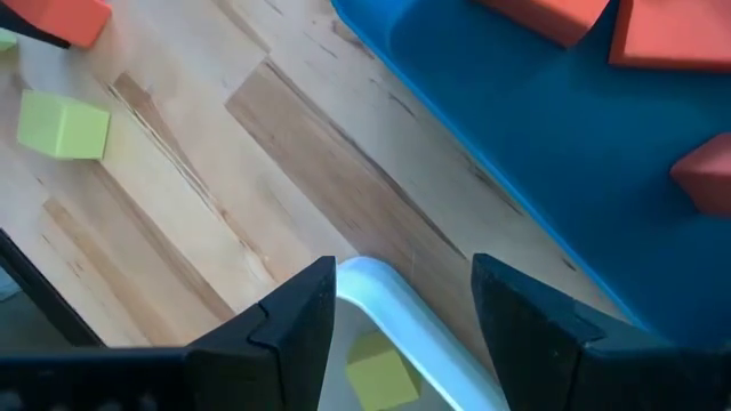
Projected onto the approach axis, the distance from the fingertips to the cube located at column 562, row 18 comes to 0.079 m.
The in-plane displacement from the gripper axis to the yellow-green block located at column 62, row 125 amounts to 0.186 m left and 0.026 m up.
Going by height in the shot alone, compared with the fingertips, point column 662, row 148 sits higher.
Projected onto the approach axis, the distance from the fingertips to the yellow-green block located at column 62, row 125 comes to 0.114 m.
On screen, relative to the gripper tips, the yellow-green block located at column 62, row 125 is higher.
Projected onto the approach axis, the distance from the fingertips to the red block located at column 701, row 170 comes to 0.062 m.
